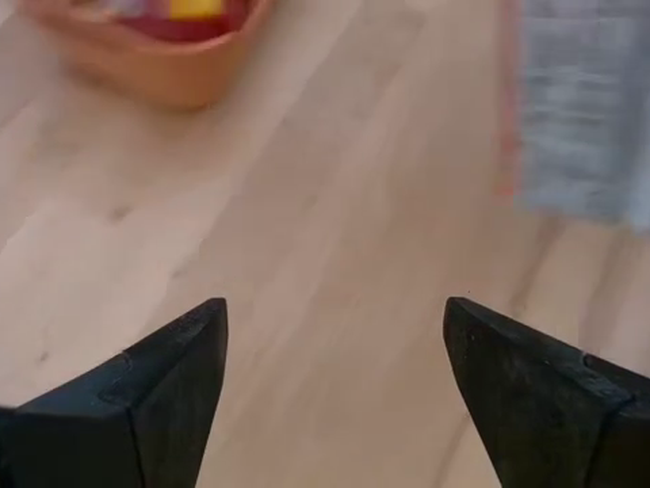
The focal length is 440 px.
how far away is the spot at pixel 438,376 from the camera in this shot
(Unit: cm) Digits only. 26
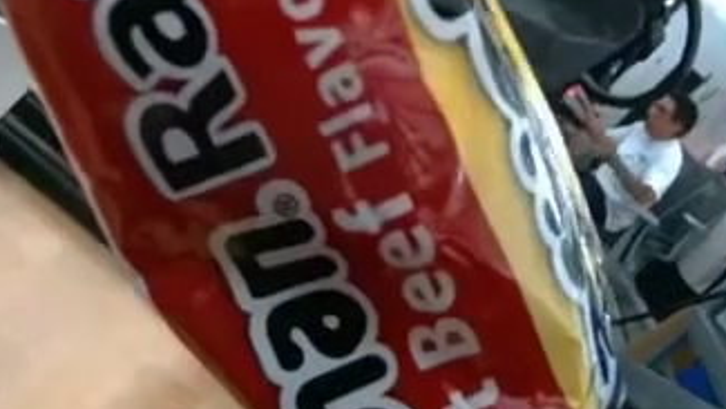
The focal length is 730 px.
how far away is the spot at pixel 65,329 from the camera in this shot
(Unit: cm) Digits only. 47
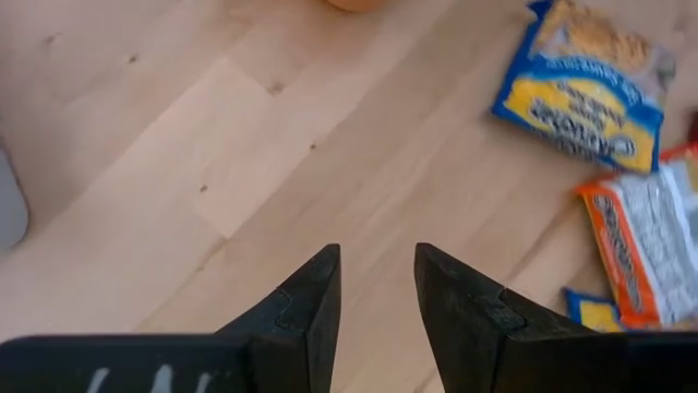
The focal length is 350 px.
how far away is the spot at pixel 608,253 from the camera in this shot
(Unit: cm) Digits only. 28
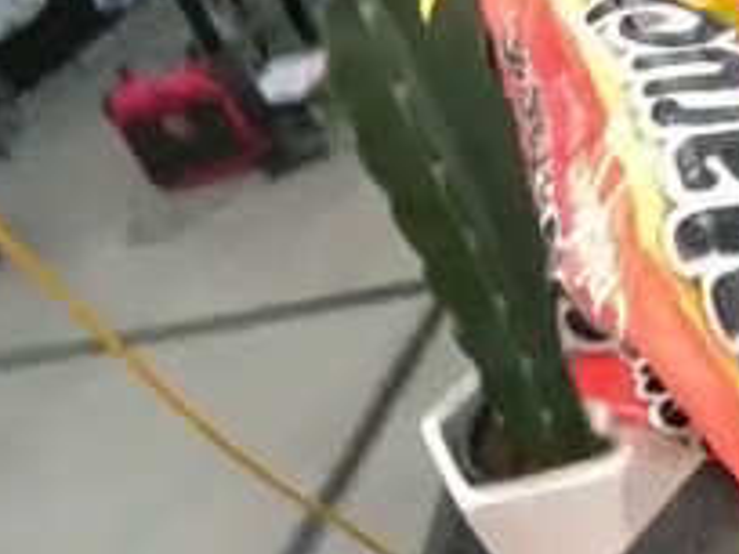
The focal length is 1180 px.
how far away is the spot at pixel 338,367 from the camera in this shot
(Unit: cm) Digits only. 289
